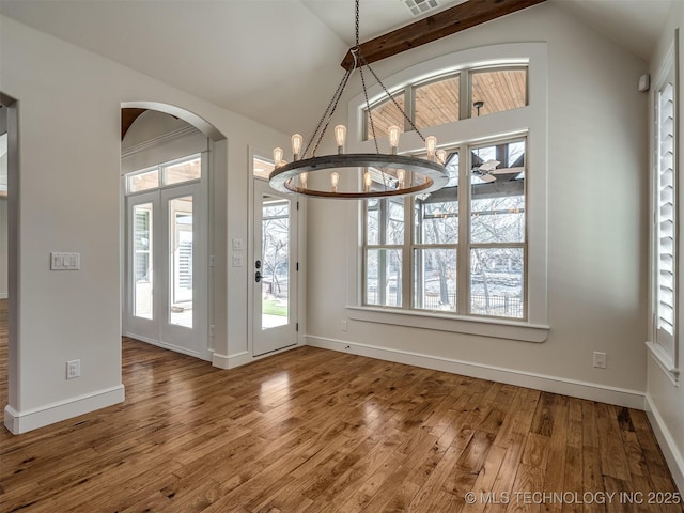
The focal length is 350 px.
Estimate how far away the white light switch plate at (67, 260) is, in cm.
257.2
